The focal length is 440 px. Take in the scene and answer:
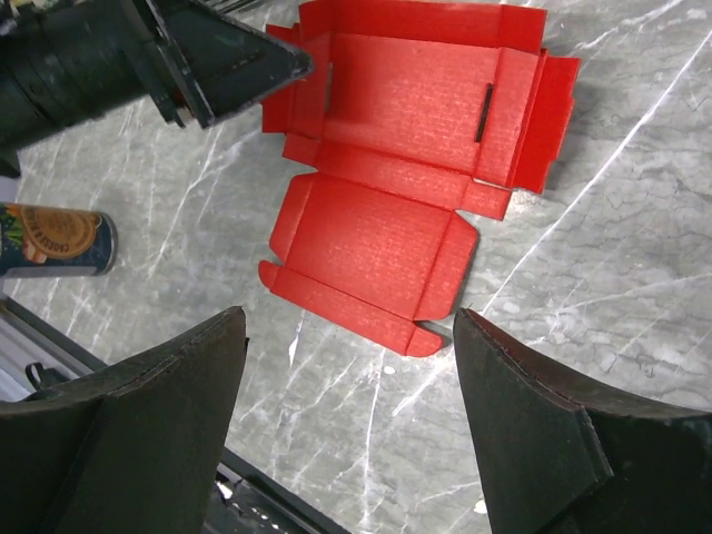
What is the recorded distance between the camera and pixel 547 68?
24.0 centimetres

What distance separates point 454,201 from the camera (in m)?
0.29

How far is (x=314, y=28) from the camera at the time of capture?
0.30 m

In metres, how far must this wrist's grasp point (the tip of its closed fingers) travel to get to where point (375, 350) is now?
0.18

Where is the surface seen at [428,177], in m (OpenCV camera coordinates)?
(0.044, -0.060, 0.301)

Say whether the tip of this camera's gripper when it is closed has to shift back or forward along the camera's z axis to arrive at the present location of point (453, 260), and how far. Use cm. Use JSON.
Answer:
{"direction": "forward", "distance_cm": 14.2}

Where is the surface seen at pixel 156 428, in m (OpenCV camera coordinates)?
(-0.041, 0.033, 0.086)

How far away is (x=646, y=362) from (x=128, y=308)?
1.538ft

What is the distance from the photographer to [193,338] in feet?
0.37

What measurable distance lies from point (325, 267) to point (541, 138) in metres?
0.17

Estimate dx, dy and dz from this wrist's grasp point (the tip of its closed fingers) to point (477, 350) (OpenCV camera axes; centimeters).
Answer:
(3.6, 0.5, -3.1)

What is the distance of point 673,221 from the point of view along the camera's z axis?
235mm

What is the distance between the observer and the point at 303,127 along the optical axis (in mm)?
333

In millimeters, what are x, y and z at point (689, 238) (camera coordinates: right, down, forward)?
(174, -14, 232)

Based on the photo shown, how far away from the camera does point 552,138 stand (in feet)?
0.79

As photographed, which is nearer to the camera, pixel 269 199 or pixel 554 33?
pixel 554 33

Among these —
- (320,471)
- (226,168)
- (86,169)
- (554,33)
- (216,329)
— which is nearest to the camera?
(216,329)

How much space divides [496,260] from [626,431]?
237 mm

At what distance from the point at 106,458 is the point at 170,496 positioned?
0.03 meters

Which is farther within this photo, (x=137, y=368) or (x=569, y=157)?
(x=569, y=157)

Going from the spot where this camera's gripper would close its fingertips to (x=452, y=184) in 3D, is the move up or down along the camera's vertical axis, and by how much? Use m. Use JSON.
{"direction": "up", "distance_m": 0.072}

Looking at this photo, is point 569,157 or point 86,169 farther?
point 86,169

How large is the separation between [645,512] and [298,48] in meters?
0.29

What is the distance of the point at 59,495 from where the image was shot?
63 mm

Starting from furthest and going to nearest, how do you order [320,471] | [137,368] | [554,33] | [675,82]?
1. [320,471]
2. [554,33]
3. [675,82]
4. [137,368]

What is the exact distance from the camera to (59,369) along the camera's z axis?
528 millimetres

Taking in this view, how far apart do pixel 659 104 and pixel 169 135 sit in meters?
0.41
